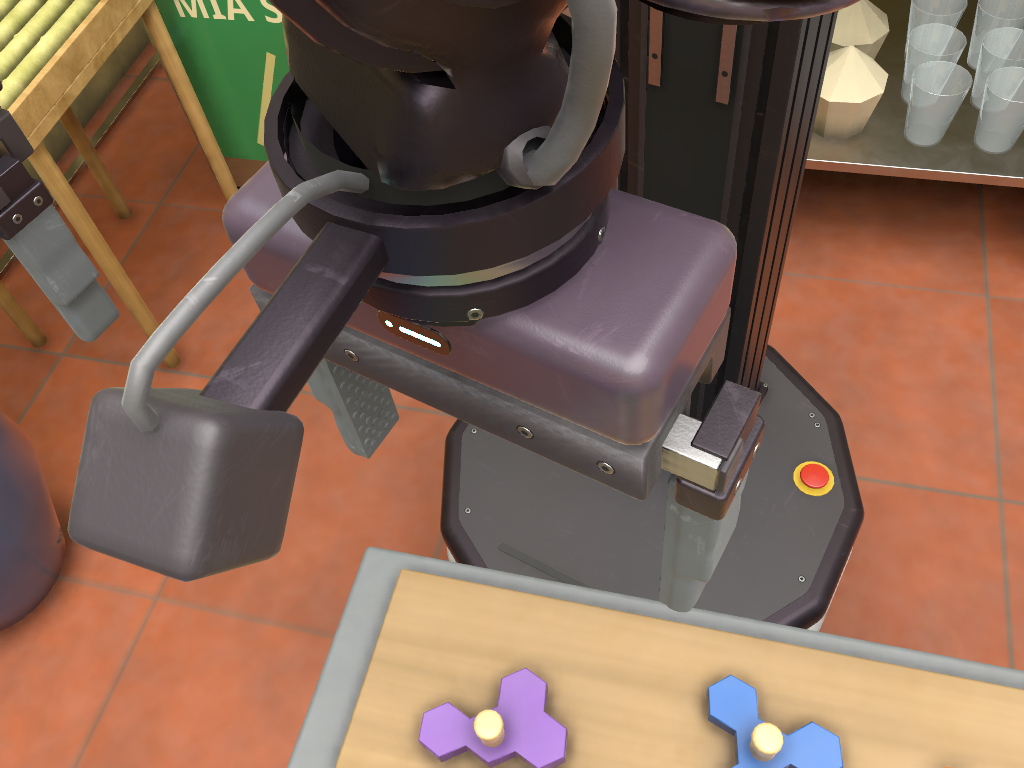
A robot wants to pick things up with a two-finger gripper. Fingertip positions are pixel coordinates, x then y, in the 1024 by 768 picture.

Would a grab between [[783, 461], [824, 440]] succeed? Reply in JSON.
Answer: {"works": false, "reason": "misses"}

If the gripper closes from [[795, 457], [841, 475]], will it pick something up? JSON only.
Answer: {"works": false, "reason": "slips"}

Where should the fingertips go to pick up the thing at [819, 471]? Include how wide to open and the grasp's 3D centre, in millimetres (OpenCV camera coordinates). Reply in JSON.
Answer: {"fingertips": [[790, 469], [838, 486]], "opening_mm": 57, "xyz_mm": [364, 113, 1099]}

